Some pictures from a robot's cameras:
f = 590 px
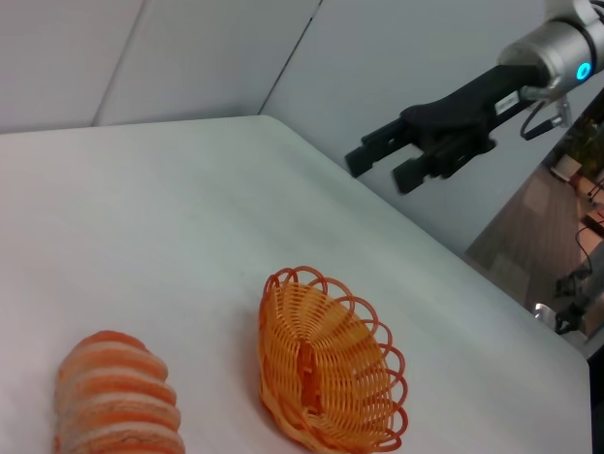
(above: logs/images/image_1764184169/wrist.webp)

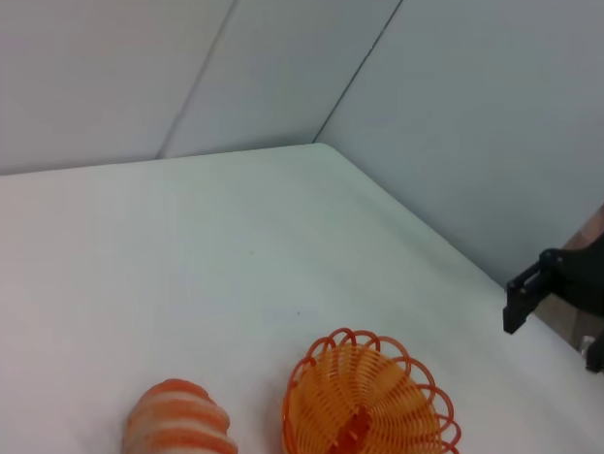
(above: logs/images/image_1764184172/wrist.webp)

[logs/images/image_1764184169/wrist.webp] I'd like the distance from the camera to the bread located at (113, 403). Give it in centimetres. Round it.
30

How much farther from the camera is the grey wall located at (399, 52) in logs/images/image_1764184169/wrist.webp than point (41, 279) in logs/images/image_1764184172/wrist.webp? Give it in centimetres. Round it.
45

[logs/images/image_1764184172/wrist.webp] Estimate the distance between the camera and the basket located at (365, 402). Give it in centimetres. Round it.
45

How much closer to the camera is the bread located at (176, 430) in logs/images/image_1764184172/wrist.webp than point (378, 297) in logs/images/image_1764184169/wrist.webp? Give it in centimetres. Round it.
35

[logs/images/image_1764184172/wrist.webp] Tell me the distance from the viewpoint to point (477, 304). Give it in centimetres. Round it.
81

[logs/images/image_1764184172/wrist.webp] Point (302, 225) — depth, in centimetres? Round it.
72

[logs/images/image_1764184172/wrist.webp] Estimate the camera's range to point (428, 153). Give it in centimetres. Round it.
93

